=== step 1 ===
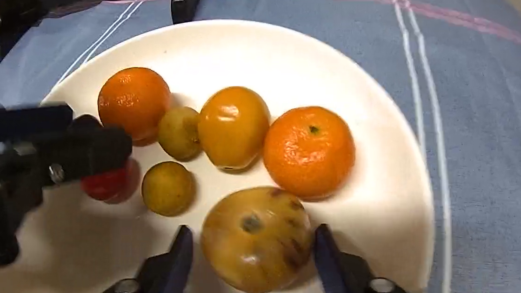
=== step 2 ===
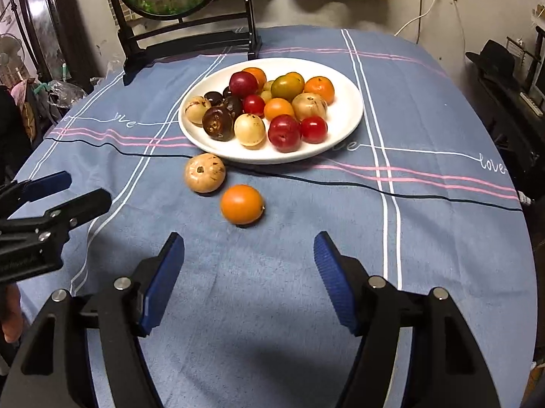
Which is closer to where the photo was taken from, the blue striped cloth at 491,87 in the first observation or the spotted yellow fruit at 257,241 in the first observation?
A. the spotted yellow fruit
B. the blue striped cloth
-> A.
